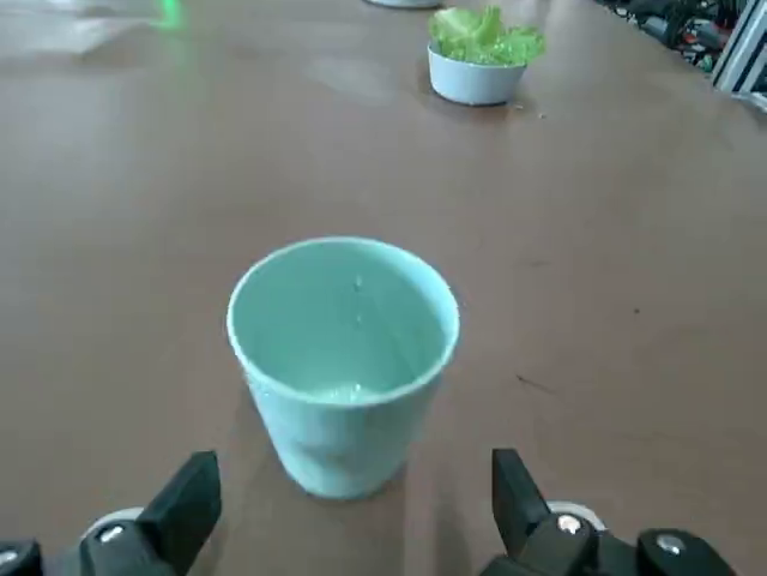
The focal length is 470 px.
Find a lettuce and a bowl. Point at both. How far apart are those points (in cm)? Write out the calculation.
Lettuce: at (472, 36), depth ≈ 55.6 cm
Bowl: at (464, 83), depth ≈ 51.2 cm
Gap in the image plane ≈ 7.9 cm
Depth gap = 55.6 - 51.2 = 4.4 cm
Straight-line distance = √(gap in the image plane² + depth gap²) = √(7.9² + 4.4²) = 9.0 cm
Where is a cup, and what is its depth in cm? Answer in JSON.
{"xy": [342, 324], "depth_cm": 20.0}
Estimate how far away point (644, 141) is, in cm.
49.0
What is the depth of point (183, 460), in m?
0.195
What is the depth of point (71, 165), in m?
0.375
